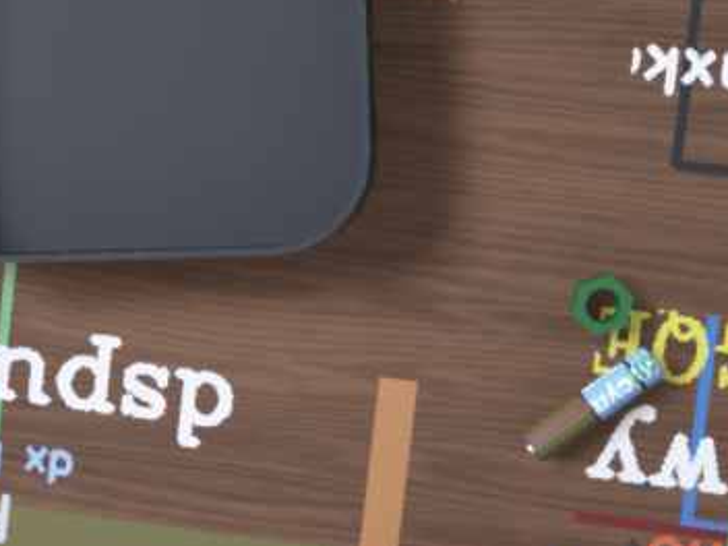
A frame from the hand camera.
- sensor-to-tray located at [120, 11] distance: 0.336 meters
- d(the tray located at [120, 11], pixel [683, 42]): 0.168 meters
- the nut located at [611, 321] camera depth: 0.324 meters
- the battery located at [592, 404] depth: 0.324 meters
- distance from camera to pixel [518, 437]: 0.337 meters
- est. distance the battery located at [592, 404] to the nut located at [611, 321]: 0.025 meters
- pixel [547, 127] range from camera: 0.330 meters
- lens-to-pixel [280, 509] distance: 0.344 meters
